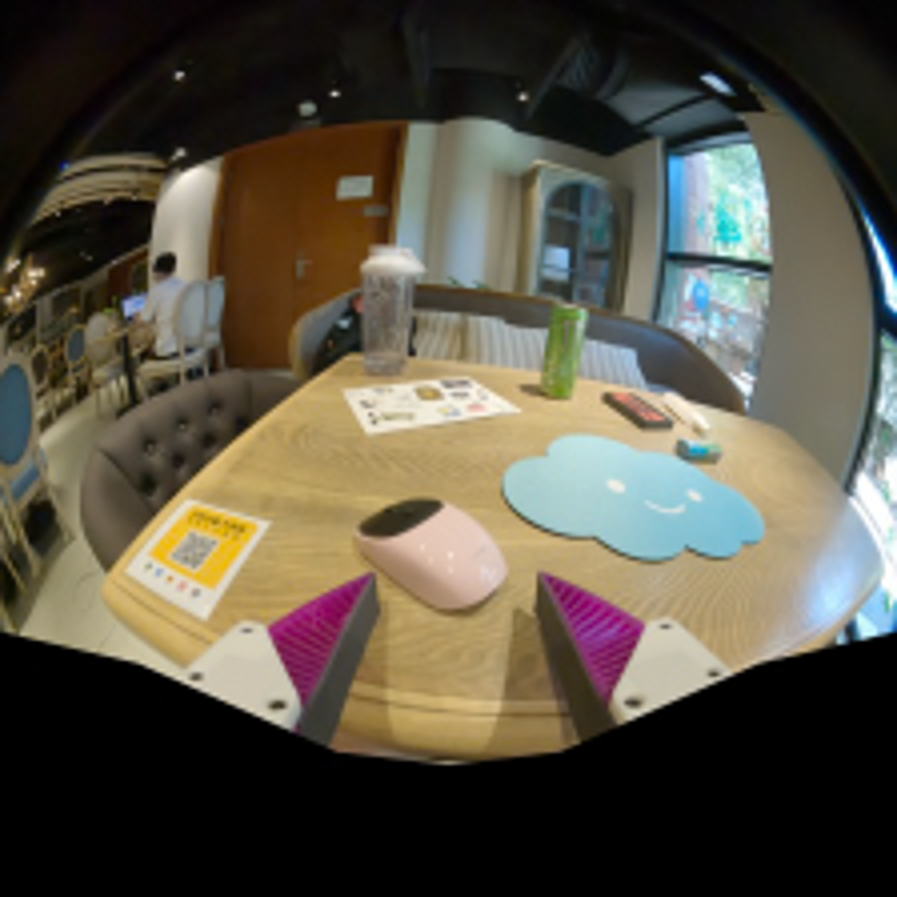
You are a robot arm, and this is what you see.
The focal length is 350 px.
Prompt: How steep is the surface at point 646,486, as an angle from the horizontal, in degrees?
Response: 0°

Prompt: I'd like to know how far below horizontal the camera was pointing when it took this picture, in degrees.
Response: 29°

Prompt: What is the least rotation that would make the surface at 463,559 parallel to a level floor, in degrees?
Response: 25°

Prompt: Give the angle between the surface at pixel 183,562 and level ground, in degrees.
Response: 0°

